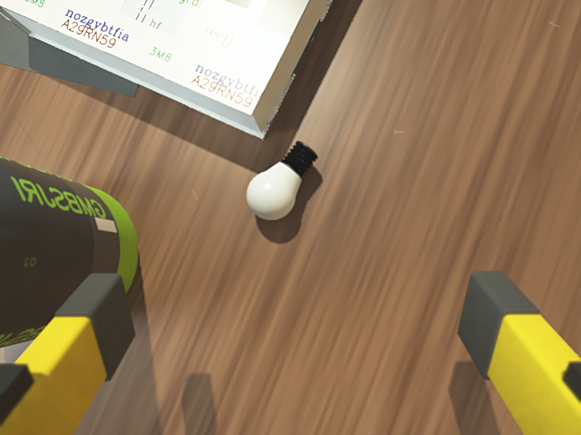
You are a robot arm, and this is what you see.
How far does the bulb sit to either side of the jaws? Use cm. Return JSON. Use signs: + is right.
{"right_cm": -0.6}
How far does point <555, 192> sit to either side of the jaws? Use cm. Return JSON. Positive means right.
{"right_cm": 10.9}
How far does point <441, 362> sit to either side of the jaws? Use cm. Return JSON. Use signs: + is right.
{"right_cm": 6.0}
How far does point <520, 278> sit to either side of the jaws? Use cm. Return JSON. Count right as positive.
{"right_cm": 9.2}
